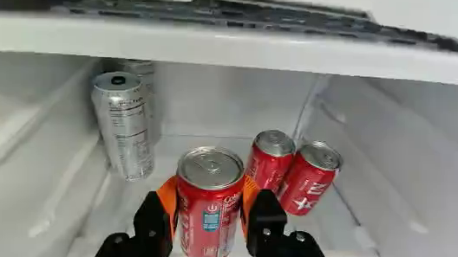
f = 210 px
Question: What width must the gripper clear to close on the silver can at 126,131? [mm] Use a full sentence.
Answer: The span of the silver can at 126,131 from edge to edge is 59 mm.

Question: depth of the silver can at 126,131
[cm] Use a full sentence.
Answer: Relative to the camera, the silver can at 126,131 sits at a depth of 26.6 cm.

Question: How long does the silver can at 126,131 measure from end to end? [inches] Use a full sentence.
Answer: The actual length of the silver can at 126,131 is close to 6.2 in.

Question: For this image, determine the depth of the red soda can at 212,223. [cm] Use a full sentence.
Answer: The red soda can at 212,223 has a depth from the camera of 14.1 cm.

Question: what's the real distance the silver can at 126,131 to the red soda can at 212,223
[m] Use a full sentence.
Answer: distance from the silver can at 126,131 to the red soda can at 212,223 is roughly 0.181 m

